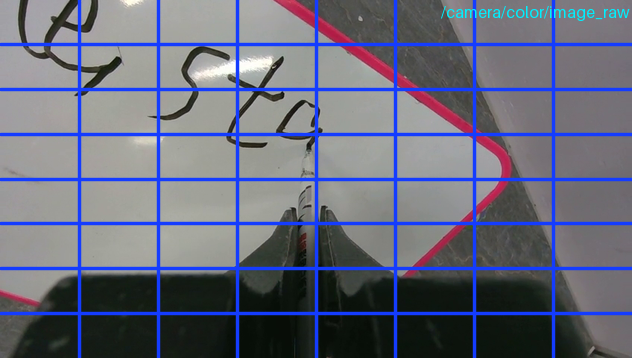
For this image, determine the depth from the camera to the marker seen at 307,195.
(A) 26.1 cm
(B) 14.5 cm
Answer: B
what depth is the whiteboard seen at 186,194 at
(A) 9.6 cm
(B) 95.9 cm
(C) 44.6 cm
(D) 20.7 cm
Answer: D
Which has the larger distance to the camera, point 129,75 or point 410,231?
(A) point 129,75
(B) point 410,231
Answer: B
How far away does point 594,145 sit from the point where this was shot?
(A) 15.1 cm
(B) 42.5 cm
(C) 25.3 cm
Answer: B
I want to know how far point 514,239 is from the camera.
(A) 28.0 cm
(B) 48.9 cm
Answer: B
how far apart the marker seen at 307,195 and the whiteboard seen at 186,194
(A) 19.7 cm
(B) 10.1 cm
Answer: B
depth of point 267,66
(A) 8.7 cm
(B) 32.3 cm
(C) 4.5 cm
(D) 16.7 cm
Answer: D
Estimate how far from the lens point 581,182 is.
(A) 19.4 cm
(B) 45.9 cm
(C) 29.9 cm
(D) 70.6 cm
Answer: B
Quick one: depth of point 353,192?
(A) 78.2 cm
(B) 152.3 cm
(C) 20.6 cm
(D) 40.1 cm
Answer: C
